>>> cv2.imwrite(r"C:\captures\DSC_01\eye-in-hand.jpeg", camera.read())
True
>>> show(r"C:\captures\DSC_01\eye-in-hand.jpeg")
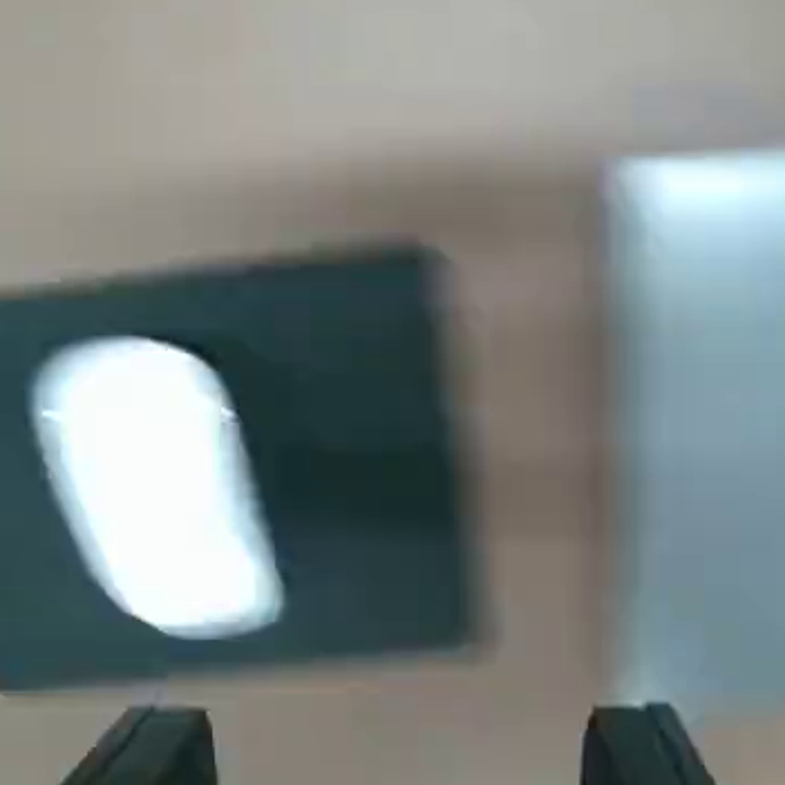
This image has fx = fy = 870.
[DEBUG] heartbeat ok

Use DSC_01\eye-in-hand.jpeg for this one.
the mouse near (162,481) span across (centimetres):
7.4
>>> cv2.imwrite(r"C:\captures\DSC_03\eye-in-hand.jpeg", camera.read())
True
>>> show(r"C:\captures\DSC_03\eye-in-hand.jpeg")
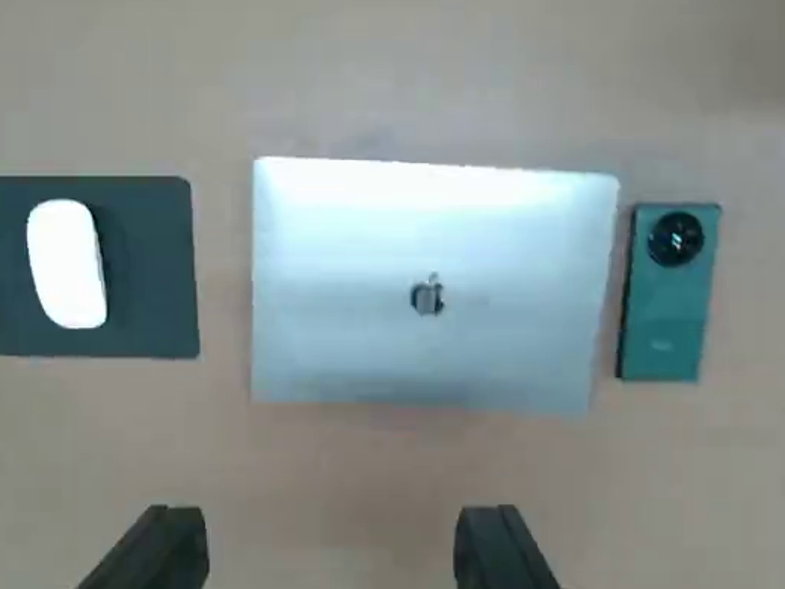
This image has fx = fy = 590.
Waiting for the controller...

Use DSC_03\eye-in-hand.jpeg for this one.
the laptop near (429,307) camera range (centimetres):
51.1
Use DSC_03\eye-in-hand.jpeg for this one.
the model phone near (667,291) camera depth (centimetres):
50.2
